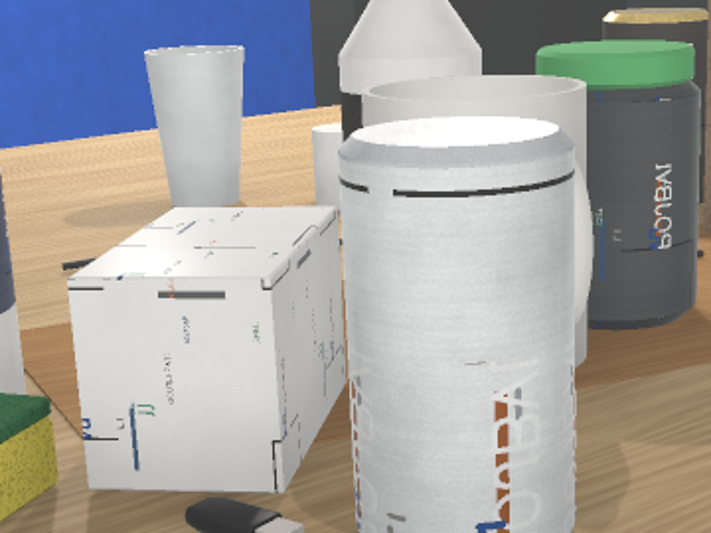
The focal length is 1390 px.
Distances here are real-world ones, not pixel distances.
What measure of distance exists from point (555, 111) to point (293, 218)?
0.109 m

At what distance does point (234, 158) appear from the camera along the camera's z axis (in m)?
0.945

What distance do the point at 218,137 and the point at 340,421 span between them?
0.445 meters

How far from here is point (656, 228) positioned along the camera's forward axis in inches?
23.65

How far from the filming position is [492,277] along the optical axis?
36.8cm

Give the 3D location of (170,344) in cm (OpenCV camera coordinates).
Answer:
(-5.9, 2.5, 44.6)

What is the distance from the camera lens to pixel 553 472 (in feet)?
1.284

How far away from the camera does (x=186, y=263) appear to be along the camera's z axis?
45.8 cm

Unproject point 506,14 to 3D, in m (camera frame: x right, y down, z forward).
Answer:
(0.252, -0.419, 2.331)

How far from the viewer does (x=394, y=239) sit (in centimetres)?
37.1

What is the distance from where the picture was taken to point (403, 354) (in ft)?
1.238

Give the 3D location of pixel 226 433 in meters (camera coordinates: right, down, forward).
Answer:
(-0.042, 0.054, 0.450)

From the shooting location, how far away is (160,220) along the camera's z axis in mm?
531

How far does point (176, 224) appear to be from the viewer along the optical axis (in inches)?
20.56
